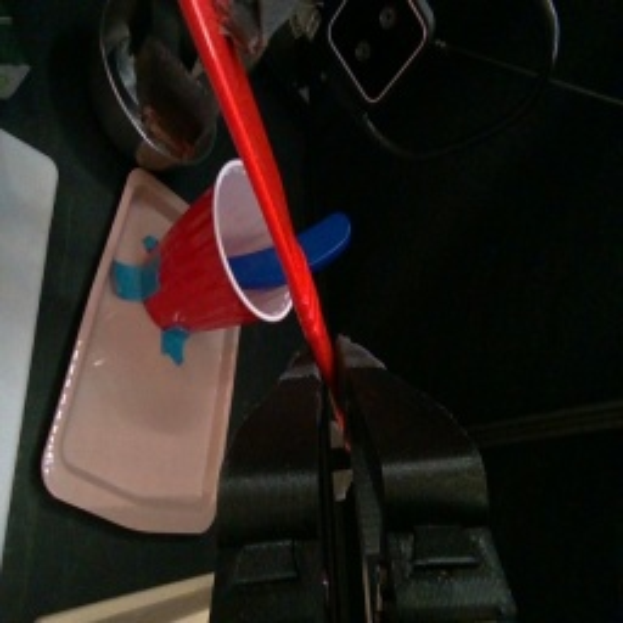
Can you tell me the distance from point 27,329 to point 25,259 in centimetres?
3.8

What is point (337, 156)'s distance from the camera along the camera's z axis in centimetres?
60.7

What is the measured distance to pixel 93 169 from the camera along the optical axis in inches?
12.57

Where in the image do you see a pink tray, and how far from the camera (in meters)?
[122,439], 0.288 meters

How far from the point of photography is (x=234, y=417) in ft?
1.284

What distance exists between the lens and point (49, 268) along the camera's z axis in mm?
273

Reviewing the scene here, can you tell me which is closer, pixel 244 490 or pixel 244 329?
pixel 244 490

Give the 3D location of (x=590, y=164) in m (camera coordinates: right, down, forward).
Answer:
(0.297, -0.117, 0.406)

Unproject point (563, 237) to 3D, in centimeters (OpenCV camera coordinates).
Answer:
(26.8, -5.8, 40.7)

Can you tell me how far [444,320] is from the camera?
0.465 m

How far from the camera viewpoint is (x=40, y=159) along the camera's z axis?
0.929ft

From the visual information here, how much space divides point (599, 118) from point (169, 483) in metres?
0.512

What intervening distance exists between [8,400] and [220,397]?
172 millimetres

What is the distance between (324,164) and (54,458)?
0.485 metres

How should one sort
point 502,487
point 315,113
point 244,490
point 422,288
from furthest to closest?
point 315,113, point 422,288, point 502,487, point 244,490

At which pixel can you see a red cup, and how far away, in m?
[220, 256], 0.263 m

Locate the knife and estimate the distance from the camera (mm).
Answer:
(329, 242), 327 mm

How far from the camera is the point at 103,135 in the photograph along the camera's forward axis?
334mm

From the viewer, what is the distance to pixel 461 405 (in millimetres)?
435

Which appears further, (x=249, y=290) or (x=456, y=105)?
(x=456, y=105)
